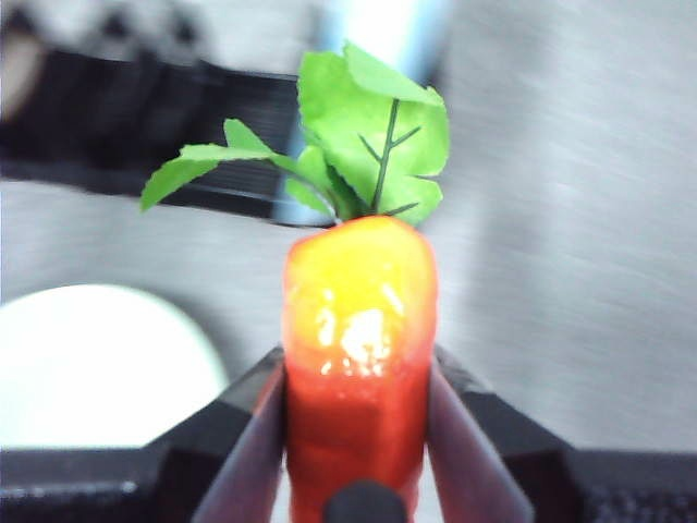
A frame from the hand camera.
(1) how far is it the carrot at (357, 372) to point (21, 359)
[cm] Digits only.
Solution: 29.2
(2) how far is it point (297, 339) to point (639, 470)
[cm] Digits only.
Solution: 6.5
(3) how far is it point (320, 274) to point (284, 75)
[cm] Digits only.
Solution: 28.7
(4) how far is it point (198, 20) to point (459, 421)
[cm] Digits only.
Solution: 43.2
